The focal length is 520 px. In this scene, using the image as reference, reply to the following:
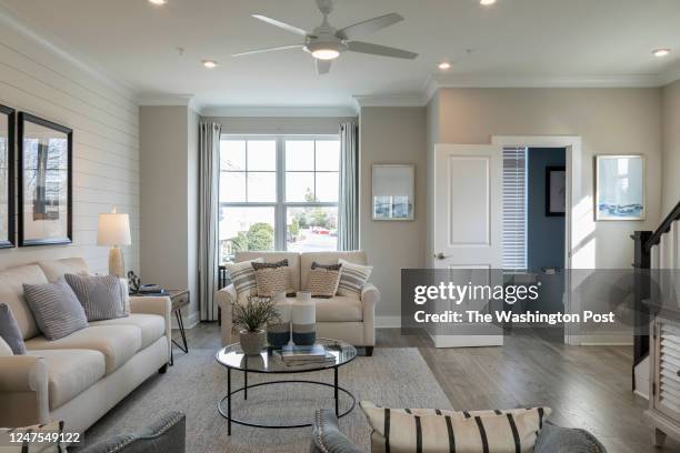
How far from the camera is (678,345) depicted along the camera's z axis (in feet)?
9.16

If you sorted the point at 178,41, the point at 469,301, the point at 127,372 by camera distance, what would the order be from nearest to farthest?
1. the point at 127,372
2. the point at 178,41
3. the point at 469,301

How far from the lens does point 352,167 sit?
6613mm

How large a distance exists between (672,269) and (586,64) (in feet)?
7.68

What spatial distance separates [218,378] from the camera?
4.18 meters

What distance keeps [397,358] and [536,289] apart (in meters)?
3.01

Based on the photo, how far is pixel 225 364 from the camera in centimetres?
319

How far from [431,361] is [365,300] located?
82 centimetres

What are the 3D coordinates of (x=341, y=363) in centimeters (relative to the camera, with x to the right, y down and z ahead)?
(1, 83, 316)

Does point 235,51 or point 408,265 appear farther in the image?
point 408,265

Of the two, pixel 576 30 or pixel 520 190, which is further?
pixel 520 190

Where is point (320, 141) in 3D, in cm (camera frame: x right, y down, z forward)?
(-25, -111, 681)

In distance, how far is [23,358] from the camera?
2.46 meters

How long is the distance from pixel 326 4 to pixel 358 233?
3.54 meters

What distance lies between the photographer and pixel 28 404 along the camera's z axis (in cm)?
243

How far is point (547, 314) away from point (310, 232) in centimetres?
327

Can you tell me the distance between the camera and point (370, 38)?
4.24 meters

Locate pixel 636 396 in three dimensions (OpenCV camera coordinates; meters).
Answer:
(2.11, 1.22, 3.72)

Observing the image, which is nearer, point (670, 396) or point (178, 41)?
point (670, 396)

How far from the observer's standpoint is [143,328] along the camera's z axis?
12.5 ft

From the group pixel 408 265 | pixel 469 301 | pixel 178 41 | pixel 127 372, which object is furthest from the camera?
pixel 408 265

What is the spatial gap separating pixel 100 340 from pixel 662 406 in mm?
3302

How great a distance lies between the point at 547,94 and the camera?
17.7 feet
